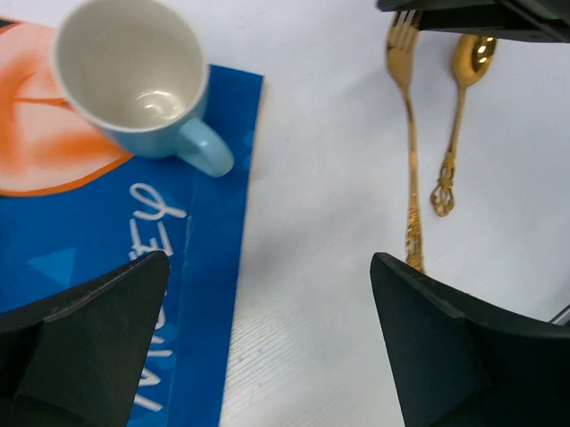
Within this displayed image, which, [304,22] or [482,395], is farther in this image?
[304,22]

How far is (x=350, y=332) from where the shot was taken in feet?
1.009

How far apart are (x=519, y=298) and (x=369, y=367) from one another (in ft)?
0.568

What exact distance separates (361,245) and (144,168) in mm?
198

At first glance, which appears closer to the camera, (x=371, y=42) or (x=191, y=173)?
(x=191, y=173)

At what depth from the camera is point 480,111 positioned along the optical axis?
0.363 metres

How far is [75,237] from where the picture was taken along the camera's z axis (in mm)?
267

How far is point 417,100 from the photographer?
1.139 feet

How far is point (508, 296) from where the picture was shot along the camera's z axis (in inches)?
13.66

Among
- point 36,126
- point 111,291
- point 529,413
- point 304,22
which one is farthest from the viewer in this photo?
point 304,22

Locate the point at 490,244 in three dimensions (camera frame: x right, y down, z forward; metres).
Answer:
(0.205, 0.031, 0.349)

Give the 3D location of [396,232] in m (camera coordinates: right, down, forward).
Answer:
(0.103, 0.018, 0.327)

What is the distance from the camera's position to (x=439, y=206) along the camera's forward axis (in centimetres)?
33.9

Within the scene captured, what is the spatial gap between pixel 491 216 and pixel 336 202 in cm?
16.5

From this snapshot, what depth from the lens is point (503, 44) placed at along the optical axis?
0.378 m

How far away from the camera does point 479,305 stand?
0.088 m

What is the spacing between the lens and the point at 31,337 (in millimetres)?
68

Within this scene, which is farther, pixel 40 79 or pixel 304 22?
pixel 304 22

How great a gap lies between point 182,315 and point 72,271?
8.9cm

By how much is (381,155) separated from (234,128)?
0.456ft

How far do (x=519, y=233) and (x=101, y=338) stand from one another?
392 mm

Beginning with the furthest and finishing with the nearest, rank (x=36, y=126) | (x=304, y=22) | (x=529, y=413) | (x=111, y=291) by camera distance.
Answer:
1. (x=304, y=22)
2. (x=36, y=126)
3. (x=111, y=291)
4. (x=529, y=413)

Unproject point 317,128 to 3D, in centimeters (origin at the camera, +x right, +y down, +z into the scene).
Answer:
(3.0, -7.7, 32.1)
